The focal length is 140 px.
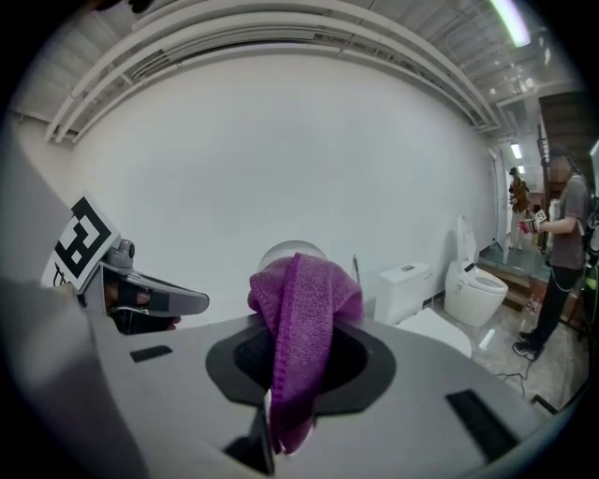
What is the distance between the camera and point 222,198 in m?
0.820

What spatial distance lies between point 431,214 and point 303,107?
4.935 ft

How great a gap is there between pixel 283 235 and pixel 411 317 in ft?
3.299

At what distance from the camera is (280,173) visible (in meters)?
0.856

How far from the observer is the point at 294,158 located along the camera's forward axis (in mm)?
854

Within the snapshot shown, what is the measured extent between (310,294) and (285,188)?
0.879 meters

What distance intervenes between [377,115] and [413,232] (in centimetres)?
107.4

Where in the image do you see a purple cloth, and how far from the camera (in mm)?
(304, 294), 82 mm

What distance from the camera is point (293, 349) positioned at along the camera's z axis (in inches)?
2.63

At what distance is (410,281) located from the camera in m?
0.705

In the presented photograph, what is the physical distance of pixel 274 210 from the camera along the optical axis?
888 mm

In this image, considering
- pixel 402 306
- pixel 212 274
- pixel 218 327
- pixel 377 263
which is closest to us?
pixel 218 327

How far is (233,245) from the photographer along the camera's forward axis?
0.876 m

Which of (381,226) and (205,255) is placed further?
(381,226)

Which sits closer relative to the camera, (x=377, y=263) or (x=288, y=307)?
(x=288, y=307)

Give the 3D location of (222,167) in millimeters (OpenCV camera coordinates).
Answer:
(-514, -457, 787)

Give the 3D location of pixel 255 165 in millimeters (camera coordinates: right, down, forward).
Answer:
(-301, -472, 822)

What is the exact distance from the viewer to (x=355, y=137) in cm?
89.0
